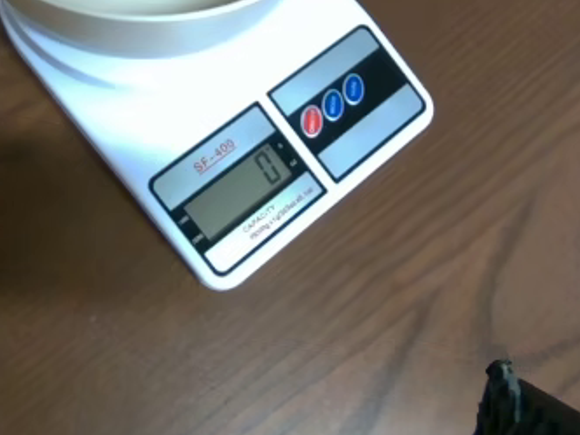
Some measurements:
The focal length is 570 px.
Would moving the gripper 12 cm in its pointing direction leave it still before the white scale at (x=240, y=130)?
Yes.
